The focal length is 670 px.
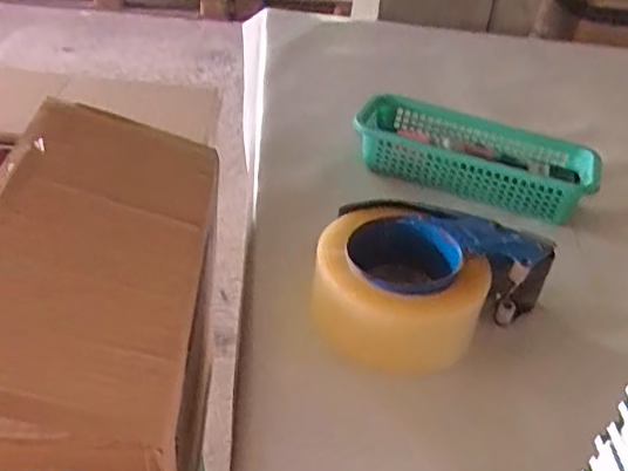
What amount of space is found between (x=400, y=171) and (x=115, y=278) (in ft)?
0.969

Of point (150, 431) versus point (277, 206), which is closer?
point (150, 431)

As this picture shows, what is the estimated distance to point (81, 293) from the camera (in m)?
0.389

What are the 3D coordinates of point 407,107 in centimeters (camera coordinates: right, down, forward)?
(8.9, -12.3, 64.0)

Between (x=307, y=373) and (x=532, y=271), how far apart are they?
0.174 meters

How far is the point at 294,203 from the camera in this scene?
0.545 meters

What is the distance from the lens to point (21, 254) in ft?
1.283

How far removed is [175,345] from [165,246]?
92 mm

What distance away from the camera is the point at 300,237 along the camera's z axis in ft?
1.663

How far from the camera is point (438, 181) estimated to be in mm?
593

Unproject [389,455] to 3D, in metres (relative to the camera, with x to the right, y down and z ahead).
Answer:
(0.044, 0.128, 0.389)

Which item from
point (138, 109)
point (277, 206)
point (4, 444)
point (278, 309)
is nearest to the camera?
point (4, 444)

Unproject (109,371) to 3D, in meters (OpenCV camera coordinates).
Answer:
(-0.107, 0.071, 0.349)

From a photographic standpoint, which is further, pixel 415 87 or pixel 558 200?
pixel 415 87

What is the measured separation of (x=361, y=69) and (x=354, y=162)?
10.73 inches

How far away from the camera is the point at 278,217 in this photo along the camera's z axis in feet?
1.700

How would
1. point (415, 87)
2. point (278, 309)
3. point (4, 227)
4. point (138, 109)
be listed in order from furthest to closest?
point (415, 87) → point (138, 109) → point (278, 309) → point (4, 227)

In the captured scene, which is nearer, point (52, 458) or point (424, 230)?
point (52, 458)

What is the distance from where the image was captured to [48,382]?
0.330m

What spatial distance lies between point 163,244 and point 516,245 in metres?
0.243

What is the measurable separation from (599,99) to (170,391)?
26.92 inches

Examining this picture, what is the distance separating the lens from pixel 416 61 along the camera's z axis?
0.884m

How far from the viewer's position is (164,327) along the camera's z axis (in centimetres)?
38.2
